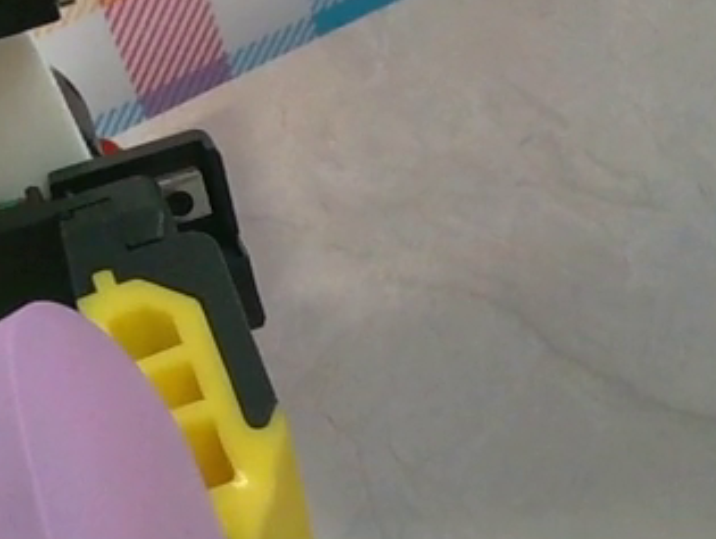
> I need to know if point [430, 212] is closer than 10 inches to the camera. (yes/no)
no
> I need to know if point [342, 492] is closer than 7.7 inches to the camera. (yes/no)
no
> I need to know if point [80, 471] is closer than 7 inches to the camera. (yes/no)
yes
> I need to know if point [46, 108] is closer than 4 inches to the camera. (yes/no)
no
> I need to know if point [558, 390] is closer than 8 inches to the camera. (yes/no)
no
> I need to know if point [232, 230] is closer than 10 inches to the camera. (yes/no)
yes
